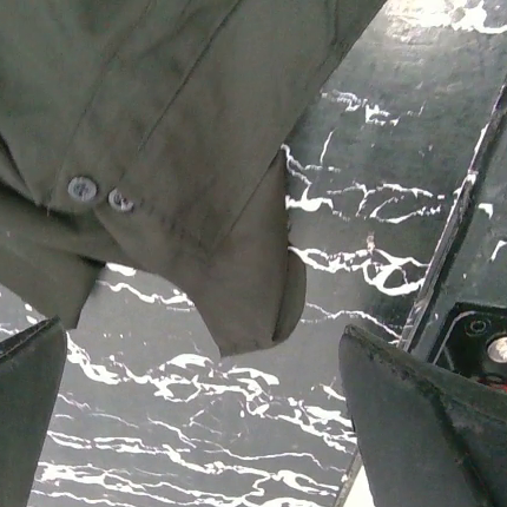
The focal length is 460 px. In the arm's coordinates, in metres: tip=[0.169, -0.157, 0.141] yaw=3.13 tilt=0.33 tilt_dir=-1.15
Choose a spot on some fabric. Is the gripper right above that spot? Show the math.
Fabric: at (52, 132)
Where the gripper would land: (228, 210)
Error right in the image ≈ -0.074 m
Error up in the image ≈ 0.039 m
Image right, in the arm's axes = (cos(yaw), sin(yaw)) = (cos(3.13), sin(3.13)) = (-1.000, 0.012)
Image up, in the arm's axes = (-sin(yaw), cos(yaw)) = (-0.012, -1.000)
Move = error right × image right + error up × image up = -0.074 × (-1.000, 0.012) + 0.039 × (-0.012, -1.000) = (0.074, -0.040) m
Target = tip + move = (0.169, -0.157) + (0.074, -0.040) = (0.243, -0.197) m
Length of the move = √(0.074² + (-0.040)²) = 0.084 m
Lined up (within 0.02 m)? 0.084 ≥ 0.02, so no
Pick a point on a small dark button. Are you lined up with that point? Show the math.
Small dark button: at (84, 191)
Where the gripper would land: (228, 210)
Error right in the image ≈ -0.064 m
Error up in the image ≈ 0.013 m
Image right, in the arm's axes = (cos(yaw), sin(yaw)) = (cos(3.13), sin(3.13)) = (-1.000, 0.012)
Image up, in the arm's axes = (-sin(yaw), cos(yaw)) = (-0.012, -1.000)
Move = error right × image right + error up × image up = -0.064 × (-1.000, 0.012) + 0.013 × (-0.012, -1.000) = (0.064, -0.014) m
Target = tip + move = (0.169, -0.157) + (0.064, -0.014) = (0.233, -0.171) m
Length of the move = √(0.064² + (-0.014)²) = 0.066 m
Lined up (within 0.02 m)? 0.066 ≥ 0.02, so no
